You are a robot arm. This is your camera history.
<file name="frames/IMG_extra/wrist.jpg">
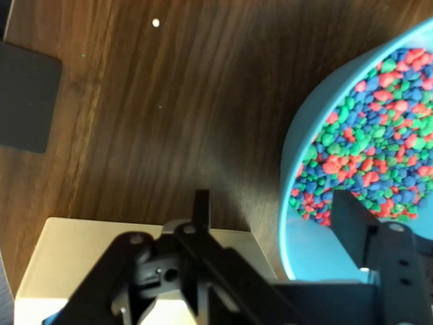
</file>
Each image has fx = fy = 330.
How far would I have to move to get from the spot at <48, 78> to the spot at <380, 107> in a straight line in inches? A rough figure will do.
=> Roughly 7 inches.
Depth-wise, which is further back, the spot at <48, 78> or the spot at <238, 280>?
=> The spot at <48, 78>.
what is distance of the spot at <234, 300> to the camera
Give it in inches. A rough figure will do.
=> Roughly 3 inches.
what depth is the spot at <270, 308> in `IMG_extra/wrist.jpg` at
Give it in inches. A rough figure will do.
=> Roughly 3 inches.
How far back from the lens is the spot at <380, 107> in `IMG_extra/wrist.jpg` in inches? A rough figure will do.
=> Roughly 8 inches.
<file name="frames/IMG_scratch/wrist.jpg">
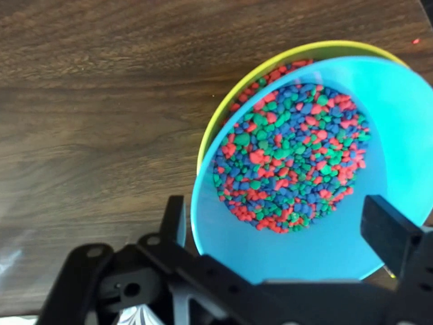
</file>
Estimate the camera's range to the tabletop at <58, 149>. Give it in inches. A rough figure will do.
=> Roughly 11 inches.
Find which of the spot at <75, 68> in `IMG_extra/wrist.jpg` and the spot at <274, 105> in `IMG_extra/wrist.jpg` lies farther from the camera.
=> The spot at <274, 105> in `IMG_extra/wrist.jpg`.
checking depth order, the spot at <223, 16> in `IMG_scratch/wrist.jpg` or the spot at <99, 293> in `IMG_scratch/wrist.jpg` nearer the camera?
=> The spot at <99, 293> in `IMG_scratch/wrist.jpg`.
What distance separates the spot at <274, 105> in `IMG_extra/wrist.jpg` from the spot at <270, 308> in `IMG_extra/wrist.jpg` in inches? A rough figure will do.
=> Roughly 5 inches.
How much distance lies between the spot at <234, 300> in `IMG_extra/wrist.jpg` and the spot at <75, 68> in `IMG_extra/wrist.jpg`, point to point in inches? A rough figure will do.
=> Roughly 5 inches.
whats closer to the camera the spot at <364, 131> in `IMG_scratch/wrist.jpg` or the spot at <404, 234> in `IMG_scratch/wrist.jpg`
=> The spot at <404, 234> in `IMG_scratch/wrist.jpg`.
